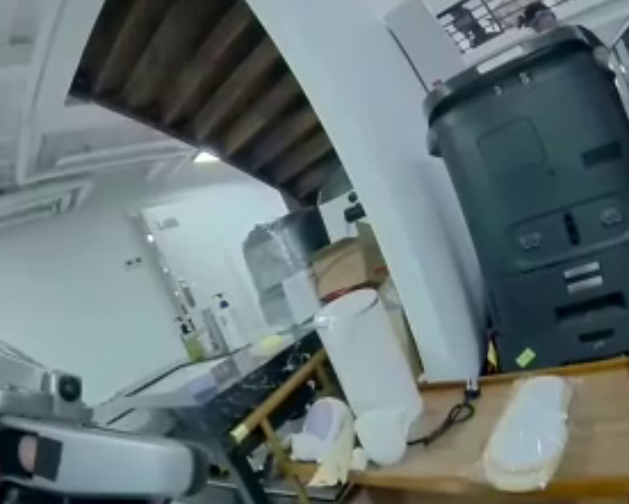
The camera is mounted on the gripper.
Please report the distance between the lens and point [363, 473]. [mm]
About 513 mm.
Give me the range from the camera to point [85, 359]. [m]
About 2.529 m.
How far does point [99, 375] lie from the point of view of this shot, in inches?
About 100.4 in.
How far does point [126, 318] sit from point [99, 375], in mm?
About 637 mm.
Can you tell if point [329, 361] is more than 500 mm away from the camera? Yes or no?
Yes.
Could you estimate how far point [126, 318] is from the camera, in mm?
About 2982 mm.
